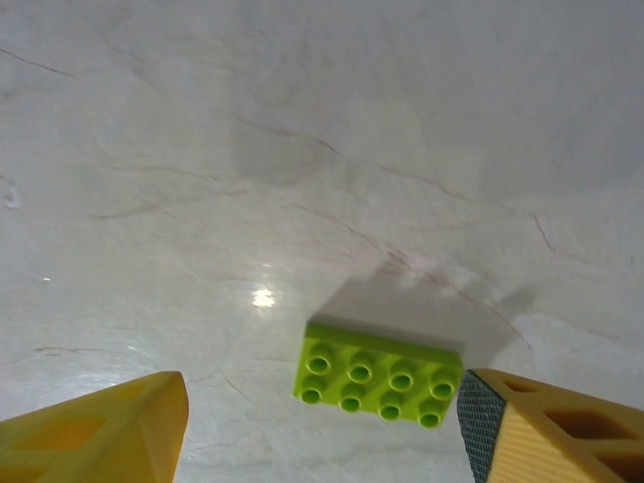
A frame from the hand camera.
distance from the table at (x=201, y=151) to the surface at (x=33, y=150) is roughly 6 centimetres
The distance from the camera to the table at (x=201, y=151) is 14 centimetres.
The camera depth at the surface at (x=358, y=334) is 16 centimetres.
